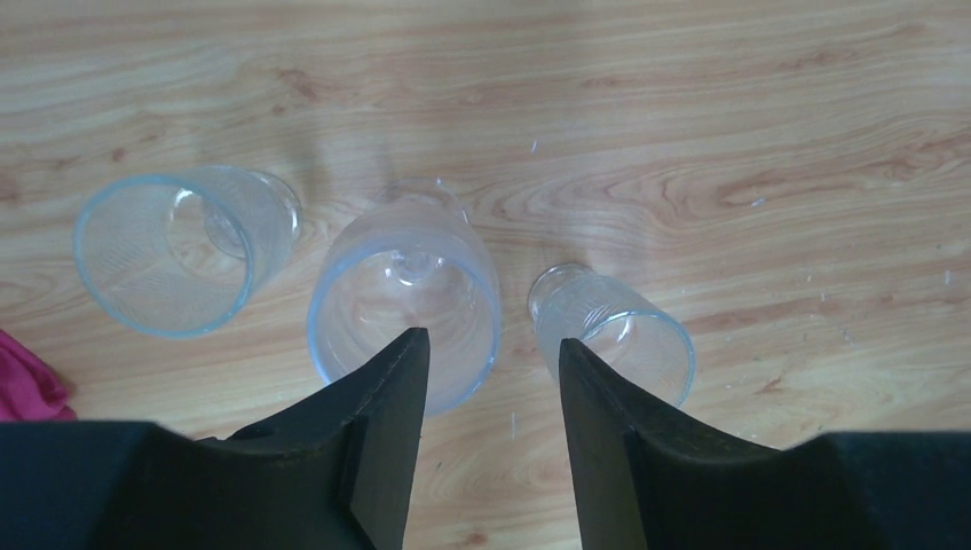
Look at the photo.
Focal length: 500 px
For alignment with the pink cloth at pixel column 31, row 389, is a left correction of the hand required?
Yes
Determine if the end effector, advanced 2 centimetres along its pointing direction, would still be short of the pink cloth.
Yes
